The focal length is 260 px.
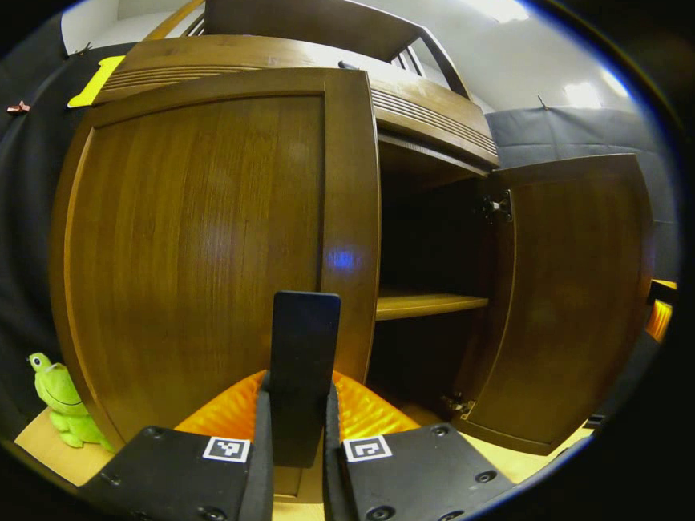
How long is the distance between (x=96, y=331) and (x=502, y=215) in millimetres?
523

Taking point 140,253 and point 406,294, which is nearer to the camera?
point 140,253

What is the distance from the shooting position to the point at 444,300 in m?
0.354

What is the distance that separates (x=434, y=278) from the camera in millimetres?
478

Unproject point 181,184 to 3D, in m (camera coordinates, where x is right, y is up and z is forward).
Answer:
(-0.115, 0.062, 0.146)

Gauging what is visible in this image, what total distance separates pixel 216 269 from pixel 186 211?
0.172ft

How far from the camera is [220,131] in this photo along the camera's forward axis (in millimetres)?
151

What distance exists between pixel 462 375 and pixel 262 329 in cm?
39.4

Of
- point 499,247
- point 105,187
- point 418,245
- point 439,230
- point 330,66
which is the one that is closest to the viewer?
point 105,187

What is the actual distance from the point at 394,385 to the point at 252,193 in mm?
587

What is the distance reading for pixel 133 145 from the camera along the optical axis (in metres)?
0.133

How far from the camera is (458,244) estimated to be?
0.429 metres

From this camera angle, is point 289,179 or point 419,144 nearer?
point 289,179

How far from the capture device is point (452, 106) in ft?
1.049

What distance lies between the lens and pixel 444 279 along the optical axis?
1.496 ft

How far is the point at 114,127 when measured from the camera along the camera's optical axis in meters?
0.125

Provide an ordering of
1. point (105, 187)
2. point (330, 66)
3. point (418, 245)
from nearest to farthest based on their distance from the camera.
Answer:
point (105, 187) < point (330, 66) < point (418, 245)

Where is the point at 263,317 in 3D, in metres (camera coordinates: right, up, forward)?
(-0.055, -0.044, 0.161)

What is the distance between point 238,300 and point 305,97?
18.4 centimetres

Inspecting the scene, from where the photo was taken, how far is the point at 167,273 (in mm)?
147

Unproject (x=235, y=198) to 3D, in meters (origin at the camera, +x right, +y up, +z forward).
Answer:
(-0.074, 0.048, 0.156)

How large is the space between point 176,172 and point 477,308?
444 mm

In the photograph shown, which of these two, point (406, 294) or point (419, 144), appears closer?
point (419, 144)
